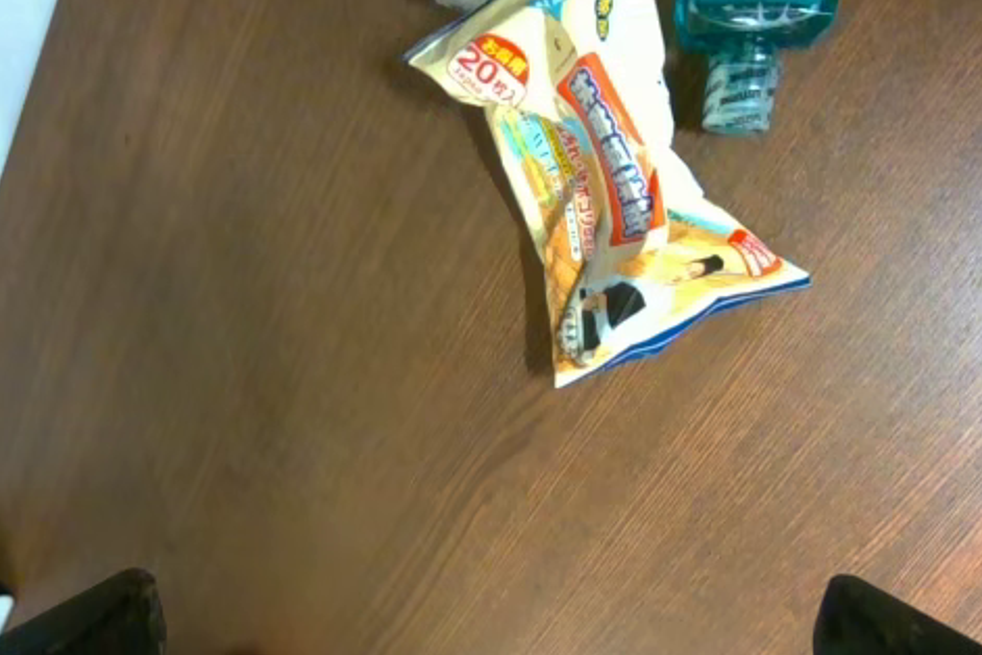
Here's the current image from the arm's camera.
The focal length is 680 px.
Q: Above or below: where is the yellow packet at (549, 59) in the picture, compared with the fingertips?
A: The yellow packet at (549, 59) appears above the fingertips in the picture.
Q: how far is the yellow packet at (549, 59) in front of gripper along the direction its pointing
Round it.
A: About 26 cm.
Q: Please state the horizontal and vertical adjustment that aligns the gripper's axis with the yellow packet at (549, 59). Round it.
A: You'd move 3 cm to the right and 7 cm up.
